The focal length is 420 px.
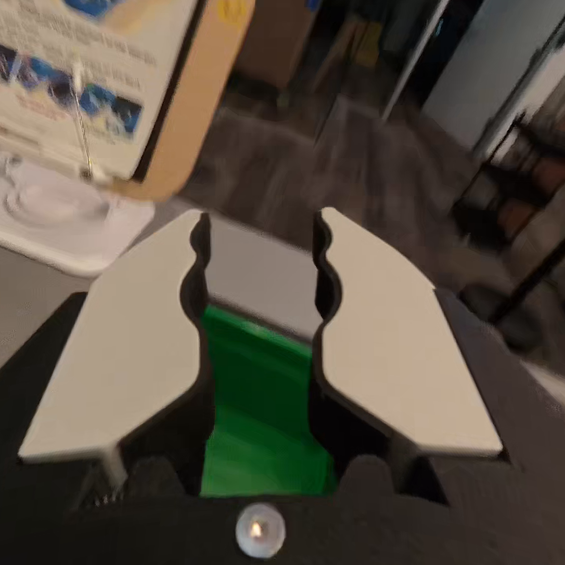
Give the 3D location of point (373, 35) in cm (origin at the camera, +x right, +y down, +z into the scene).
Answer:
(87.0, -240.8, 382.8)

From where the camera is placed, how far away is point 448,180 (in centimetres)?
322.5

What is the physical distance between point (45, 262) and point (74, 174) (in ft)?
0.47

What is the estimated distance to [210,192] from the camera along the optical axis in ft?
6.35

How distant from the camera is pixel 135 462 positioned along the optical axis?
2.64 inches

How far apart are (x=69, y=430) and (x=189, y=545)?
28 millimetres

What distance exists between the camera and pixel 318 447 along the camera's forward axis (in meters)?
0.40

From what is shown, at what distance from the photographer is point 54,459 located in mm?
64

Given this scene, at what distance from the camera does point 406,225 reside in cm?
241.2

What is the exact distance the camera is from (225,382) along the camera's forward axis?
0.38 meters

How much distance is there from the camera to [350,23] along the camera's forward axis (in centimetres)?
338.9

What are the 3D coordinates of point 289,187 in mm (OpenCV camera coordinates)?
(28, -539, 2244)

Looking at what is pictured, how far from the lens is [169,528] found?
0.05 metres

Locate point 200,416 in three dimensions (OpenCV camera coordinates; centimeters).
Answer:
(-1.5, 2.3, 7.6)
